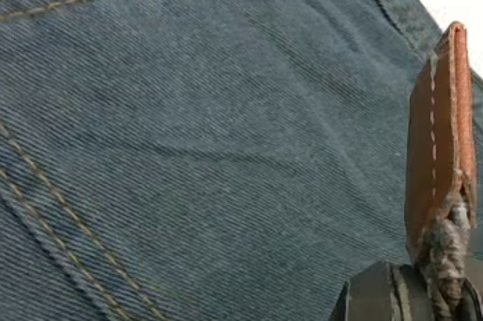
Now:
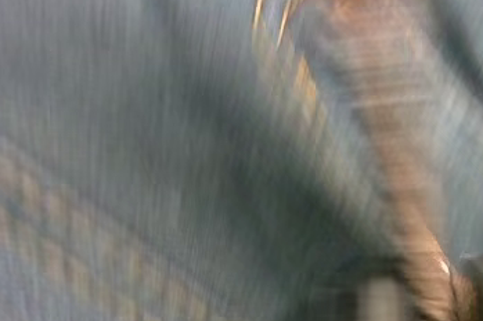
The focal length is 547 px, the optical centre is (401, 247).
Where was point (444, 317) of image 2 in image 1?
moved
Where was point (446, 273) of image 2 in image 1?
moved
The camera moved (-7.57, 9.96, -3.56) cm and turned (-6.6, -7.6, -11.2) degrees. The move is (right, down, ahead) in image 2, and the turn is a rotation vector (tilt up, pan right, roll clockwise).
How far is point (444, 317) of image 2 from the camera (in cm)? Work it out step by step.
Match in image 1: it moved, so can't triangulate
Depth by eye ~ 8.0 cm
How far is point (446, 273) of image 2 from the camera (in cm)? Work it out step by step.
Match in image 1: it moved, so can't triangulate
Depth by eye ~ 8.3 cm
